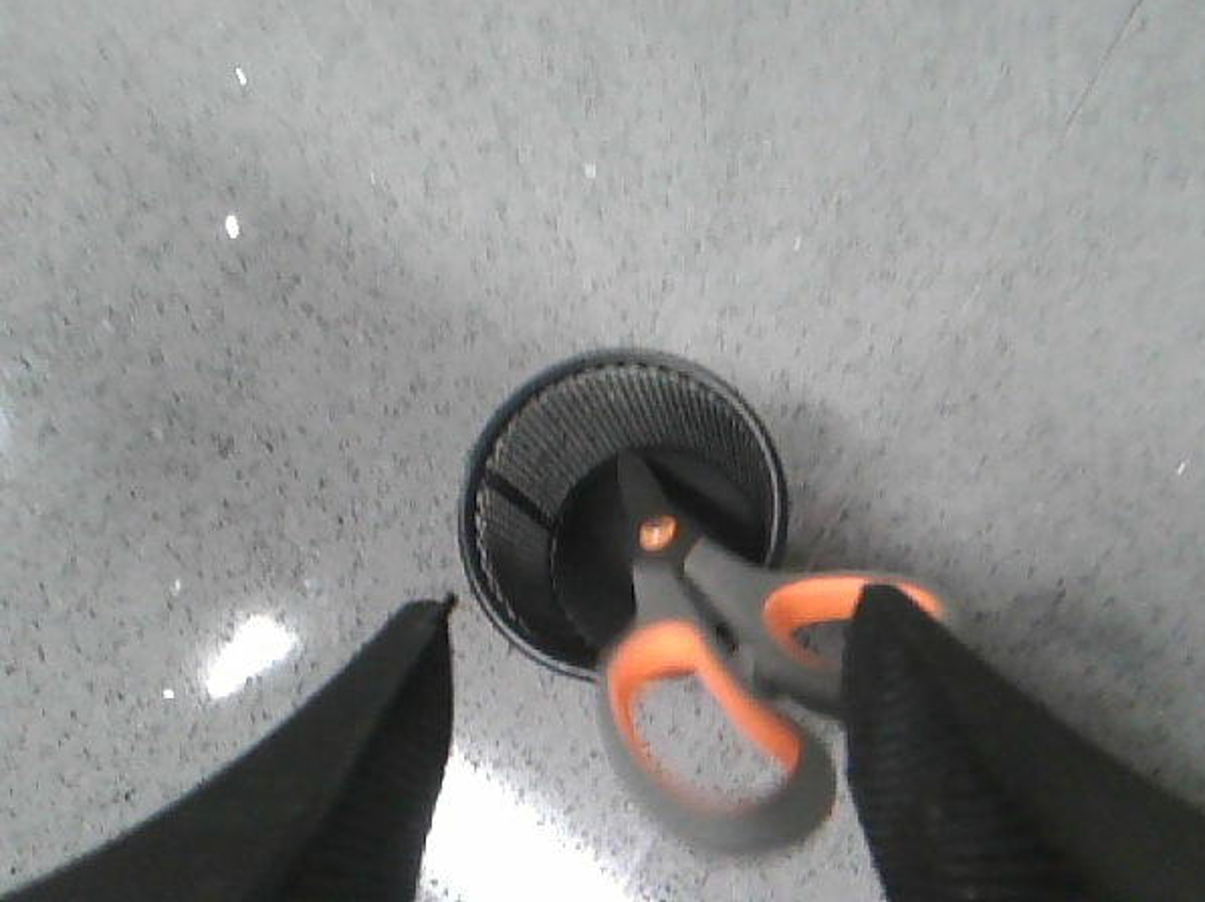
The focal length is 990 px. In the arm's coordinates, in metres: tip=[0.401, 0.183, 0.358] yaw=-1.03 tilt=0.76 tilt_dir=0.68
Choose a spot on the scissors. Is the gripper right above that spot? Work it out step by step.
Scissors: pixel (719, 618)
Spot straight below the gripper: (748, 751)
Error right in the picture ≈ 0.000 m
Error up in the picture ≈ 0.026 m
Picture right, in the arm's axes = (cos(yaw), sin(yaw)) = (cos(-1.03), sin(-1.03)) = (0.515, -0.857)
Picture up, in the arm's axes = (-sin(yaw), cos(yaw)) = (0.857, 0.515)
Move = error right × picture right + error up × picture up = 0.000 × (0.515, -0.857) + 0.026 × (0.857, 0.515) = (0.022, 0.013) m
Target = tip + move = (0.401, 0.183) + (0.022, 0.013) = (0.423, 0.196) m
Distance to move = √(0.022² + 0.013²) = 0.026 m
Lined up (within 0.02 m)? 0.026 ≥ 0.02, so no
